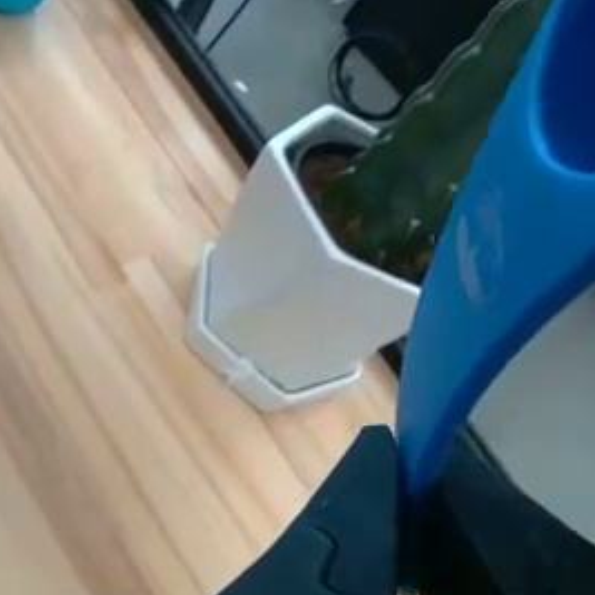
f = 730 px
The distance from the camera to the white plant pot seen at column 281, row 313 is 40.3 cm.
